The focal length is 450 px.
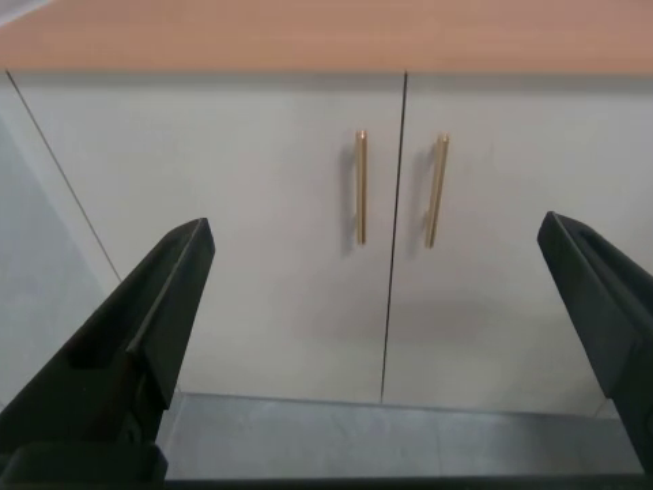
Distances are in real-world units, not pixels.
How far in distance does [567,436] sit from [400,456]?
0.346 metres

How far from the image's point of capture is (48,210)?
0.559 metres

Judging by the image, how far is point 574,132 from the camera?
0.421m

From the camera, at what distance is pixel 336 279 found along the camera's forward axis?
0.606 metres

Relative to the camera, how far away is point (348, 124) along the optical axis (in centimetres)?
43.8

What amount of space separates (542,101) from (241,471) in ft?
2.706

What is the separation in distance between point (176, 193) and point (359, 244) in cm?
22.5

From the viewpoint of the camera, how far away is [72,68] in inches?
16.37

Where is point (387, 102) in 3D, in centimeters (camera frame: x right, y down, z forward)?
(5.8, -13.6, 41.7)

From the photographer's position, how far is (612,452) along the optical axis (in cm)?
83.7

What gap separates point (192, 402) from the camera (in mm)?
958

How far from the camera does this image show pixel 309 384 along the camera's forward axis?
80.6cm

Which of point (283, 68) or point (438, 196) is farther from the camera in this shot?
point (438, 196)

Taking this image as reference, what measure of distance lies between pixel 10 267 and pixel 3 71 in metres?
0.210

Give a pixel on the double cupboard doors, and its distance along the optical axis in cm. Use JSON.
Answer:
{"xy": [252, 232], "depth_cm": 55.9}

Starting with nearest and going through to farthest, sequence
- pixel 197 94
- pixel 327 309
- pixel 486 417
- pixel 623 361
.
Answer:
pixel 623 361 < pixel 197 94 < pixel 327 309 < pixel 486 417

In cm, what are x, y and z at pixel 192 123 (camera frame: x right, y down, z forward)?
(-13.6, -12.5, 45.6)
